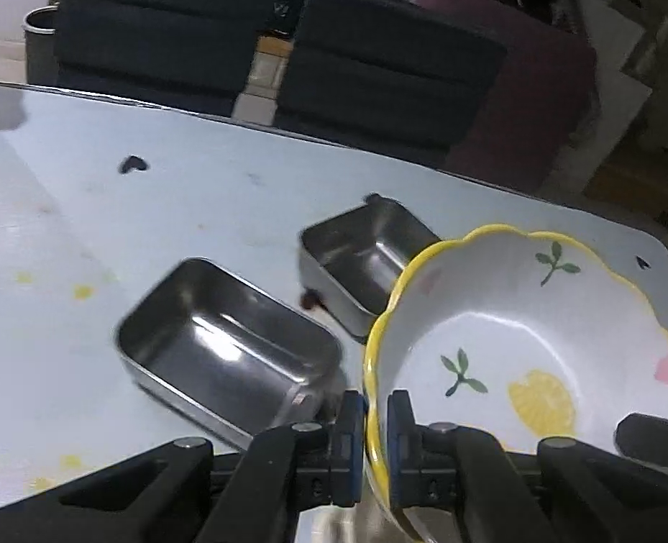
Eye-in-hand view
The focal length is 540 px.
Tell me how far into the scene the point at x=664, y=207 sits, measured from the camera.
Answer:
Close to 2630 mm.
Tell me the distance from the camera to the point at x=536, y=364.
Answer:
200 mm, roughly.
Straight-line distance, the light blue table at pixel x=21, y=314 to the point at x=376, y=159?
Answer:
Estimated: 435 mm.
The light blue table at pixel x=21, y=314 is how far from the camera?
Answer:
Maybe 348 mm.
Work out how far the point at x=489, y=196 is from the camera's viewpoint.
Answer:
About 663 mm.
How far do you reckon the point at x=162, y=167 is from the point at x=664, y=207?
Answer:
Best guess: 2956 mm.
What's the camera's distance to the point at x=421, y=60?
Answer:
The camera is 902 mm from the point at x=421, y=60.
